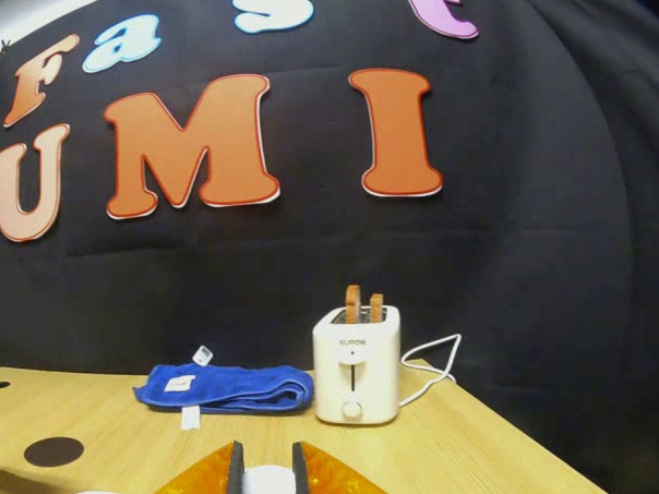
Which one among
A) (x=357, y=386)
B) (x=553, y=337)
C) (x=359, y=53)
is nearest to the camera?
(x=357, y=386)

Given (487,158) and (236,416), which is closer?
(236,416)

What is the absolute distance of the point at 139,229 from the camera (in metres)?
0.625

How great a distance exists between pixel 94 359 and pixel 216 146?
0.595 m

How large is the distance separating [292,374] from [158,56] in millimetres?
850

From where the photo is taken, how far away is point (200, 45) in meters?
0.646

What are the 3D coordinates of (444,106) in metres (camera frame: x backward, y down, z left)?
(-0.612, -0.314, -0.235)

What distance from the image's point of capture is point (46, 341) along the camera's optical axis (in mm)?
601

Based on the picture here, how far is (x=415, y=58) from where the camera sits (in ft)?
2.035

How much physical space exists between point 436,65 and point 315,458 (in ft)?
2.504

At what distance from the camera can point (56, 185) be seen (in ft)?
2.012

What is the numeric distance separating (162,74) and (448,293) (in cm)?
80.7

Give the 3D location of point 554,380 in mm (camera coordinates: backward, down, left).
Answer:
(-538, 265, -462)

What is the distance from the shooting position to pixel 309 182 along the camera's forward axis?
24.95 inches

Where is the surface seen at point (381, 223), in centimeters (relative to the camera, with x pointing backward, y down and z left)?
(-63.7, -5.1, -9.6)

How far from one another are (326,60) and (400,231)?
42.1cm

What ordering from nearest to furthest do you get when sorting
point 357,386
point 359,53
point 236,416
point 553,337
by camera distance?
point 357,386
point 236,416
point 553,337
point 359,53

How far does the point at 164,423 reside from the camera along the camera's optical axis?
0.424 m

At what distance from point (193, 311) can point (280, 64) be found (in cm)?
60.7

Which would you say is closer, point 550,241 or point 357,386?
point 357,386

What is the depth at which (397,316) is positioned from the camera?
50.2 cm

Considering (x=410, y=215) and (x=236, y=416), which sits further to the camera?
(x=410, y=215)

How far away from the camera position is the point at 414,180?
24.53 inches
